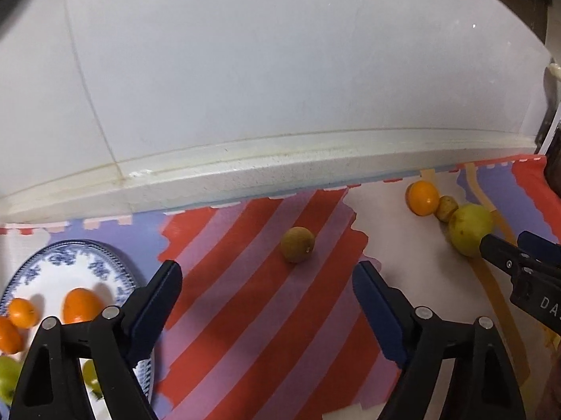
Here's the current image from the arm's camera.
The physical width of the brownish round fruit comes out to 2.5 cm.
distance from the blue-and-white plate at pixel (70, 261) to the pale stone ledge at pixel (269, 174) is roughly 21.4 cm
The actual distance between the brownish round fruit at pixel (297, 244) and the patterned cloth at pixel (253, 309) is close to 5.7 cm.
